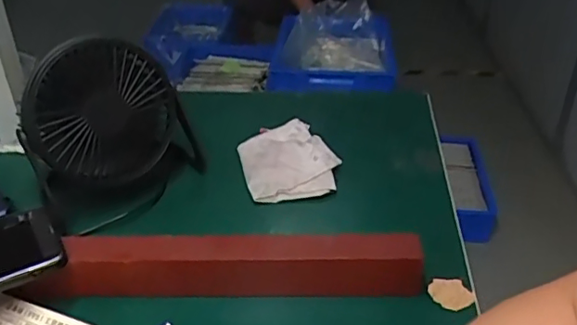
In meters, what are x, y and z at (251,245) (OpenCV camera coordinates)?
(-0.026, 0.059, 0.391)

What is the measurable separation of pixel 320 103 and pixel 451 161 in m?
1.076

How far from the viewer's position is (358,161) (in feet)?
1.717

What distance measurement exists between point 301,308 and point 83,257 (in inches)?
6.40

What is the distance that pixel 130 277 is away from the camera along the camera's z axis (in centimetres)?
40.2

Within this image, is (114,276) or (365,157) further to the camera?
(365,157)

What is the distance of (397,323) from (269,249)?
110 millimetres

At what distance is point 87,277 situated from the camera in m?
0.402

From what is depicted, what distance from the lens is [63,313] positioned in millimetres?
389

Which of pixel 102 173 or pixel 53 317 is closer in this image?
pixel 53 317

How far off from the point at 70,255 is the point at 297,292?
0.543 ft

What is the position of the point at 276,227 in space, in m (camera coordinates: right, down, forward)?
(-0.011, 0.062, 0.525)

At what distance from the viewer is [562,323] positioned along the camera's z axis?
30.6 centimetres

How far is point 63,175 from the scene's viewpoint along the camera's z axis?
465 mm

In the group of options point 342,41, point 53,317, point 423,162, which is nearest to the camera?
point 53,317

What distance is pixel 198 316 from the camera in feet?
1.352

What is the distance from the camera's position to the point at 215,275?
0.397 meters

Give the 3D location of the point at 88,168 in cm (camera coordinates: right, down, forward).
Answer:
(-17.4, 0.5, 48.3)

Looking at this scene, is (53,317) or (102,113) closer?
(53,317)

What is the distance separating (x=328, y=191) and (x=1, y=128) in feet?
1.138

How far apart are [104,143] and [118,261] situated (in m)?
0.128

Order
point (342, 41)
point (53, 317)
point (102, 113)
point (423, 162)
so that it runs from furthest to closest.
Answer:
point (342, 41) → point (423, 162) → point (102, 113) → point (53, 317)

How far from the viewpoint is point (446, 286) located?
404mm
